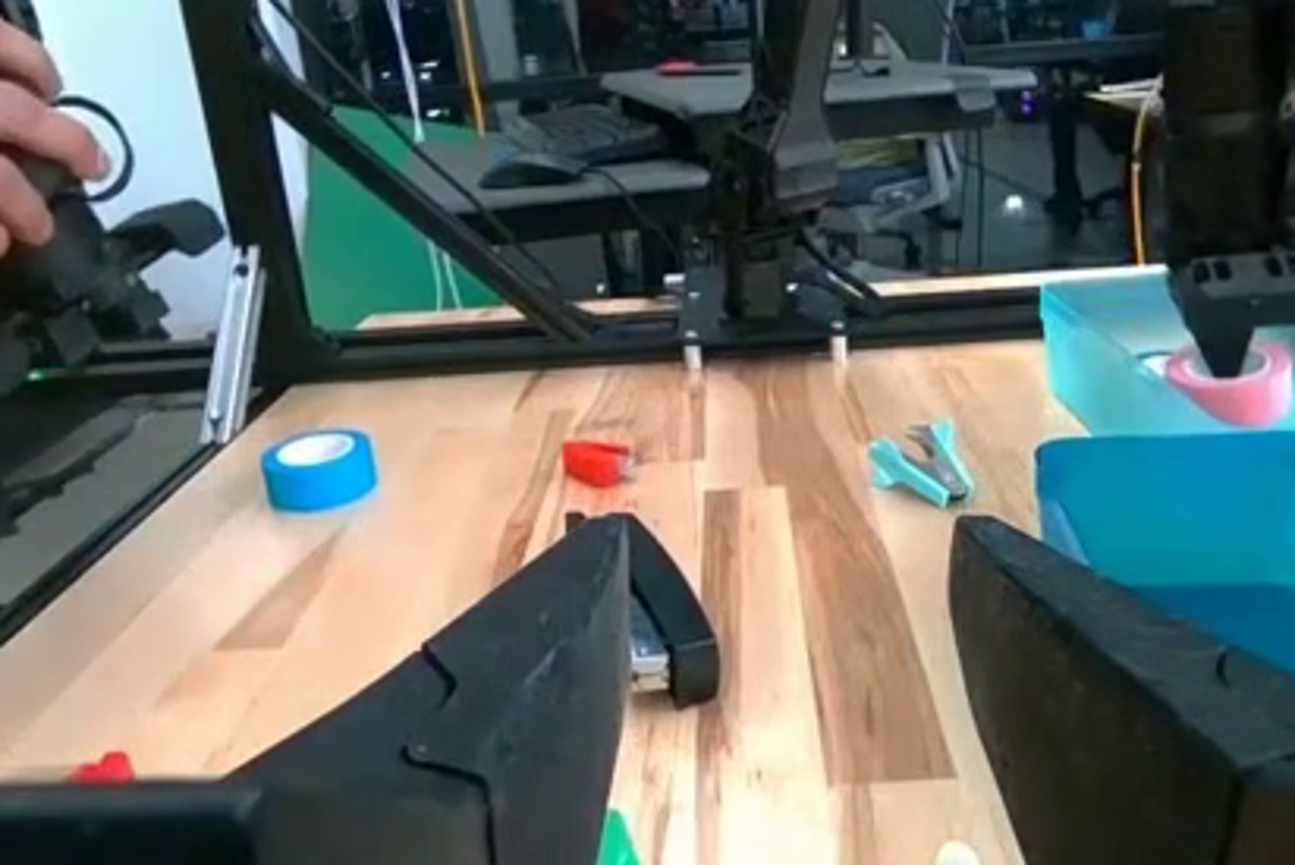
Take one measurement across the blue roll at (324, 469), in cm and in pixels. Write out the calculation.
Actual span ≈ 5.9 cm
Opposite edges: (264, 482), (372, 460)
Apparent span = √((372 − 264)² + (482 − 460)²) = 110 px
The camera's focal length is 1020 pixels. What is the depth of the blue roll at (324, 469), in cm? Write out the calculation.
Distance = focal length × actual span ÷ apparent span = 1020 × 5.9 ÷ 110 = 54.7 cm
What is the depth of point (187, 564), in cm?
51.6
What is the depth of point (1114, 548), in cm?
43.5
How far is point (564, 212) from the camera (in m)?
1.06
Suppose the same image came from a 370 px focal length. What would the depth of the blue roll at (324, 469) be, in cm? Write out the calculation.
Distance = focal length × actual span ÷ apparent span = 370 × 5.9 ÷ 110 = 19.8 cm
